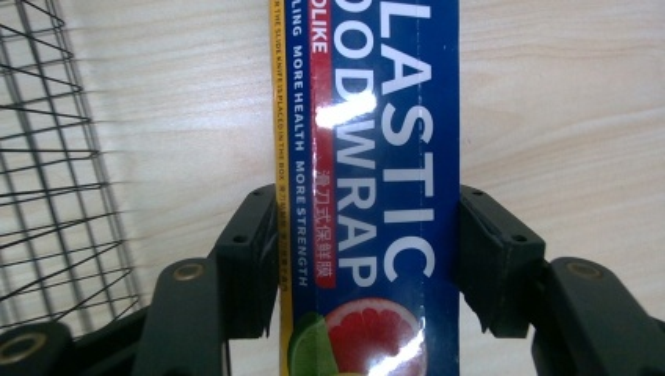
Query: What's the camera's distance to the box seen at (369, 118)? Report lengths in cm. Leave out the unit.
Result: 8.7
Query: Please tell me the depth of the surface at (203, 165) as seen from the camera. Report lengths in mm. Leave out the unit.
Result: 147
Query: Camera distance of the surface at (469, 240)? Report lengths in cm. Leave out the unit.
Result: 8.5
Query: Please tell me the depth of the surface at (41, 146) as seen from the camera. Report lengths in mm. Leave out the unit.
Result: 141
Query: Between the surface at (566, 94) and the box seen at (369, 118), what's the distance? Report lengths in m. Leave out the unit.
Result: 0.124
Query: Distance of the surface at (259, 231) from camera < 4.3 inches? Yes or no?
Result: Yes
